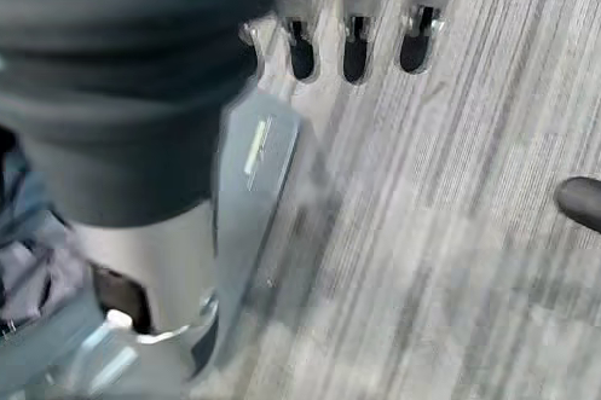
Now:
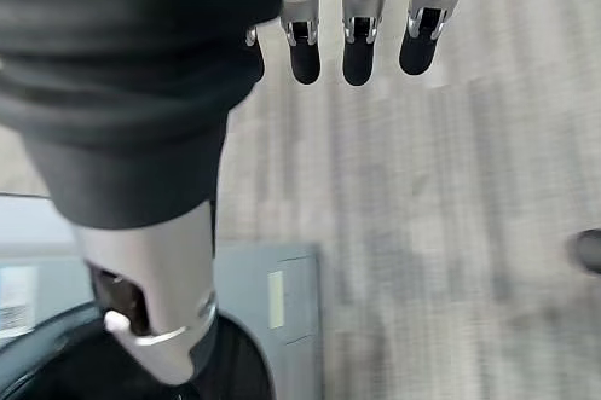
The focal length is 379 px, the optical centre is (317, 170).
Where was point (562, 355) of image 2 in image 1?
[501, 279]
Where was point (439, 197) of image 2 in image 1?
[450, 102]
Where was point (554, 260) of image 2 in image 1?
[534, 195]
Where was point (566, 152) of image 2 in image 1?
[596, 98]
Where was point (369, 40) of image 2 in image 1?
on the gripper
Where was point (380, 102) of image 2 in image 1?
out of view
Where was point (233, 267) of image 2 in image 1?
hidden
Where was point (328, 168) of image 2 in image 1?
hidden
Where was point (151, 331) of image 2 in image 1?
on the gripper
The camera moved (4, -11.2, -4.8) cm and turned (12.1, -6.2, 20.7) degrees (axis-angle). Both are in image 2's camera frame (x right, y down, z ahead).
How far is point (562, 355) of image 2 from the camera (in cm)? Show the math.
In image 1: (501, 279)
Lens distortion: small
Without the rotation = (501, 279) rotated by (-12.1, 6.2, -20.7) degrees = (616, 288)
Parallax in y = 288 - 355 = -67 px
Pixels from centre = 288 - 170 = 118 px
Depth = (focal length · move down - pixels from centre · move ahead) / parallax = (379 · (-11.2) - 118 · (-4.8)) / (-67) = (-4244.8 - (-566.4)) / (-67) = -3678.4 / (-67) = 54.9 cm
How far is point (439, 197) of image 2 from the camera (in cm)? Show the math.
In image 1: (450, 102)
Lens distortion: small
Without the rotation = (450, 102) rotated by (-12.1, 6.2, -20.7) degrees = (473, 130)
Parallax in y = 130 - 197 = -67 px
Pixels from centre = 130 - 170 = -40 px
Depth = (focal length · move down - pixels from centre · move ahead) / parallax = (379 · (-11.2) - (-40) · (-4.8)) / (-67) = (-4244.8 - 192) / (-67) = -4436.8 / (-67) = 66.2 cm
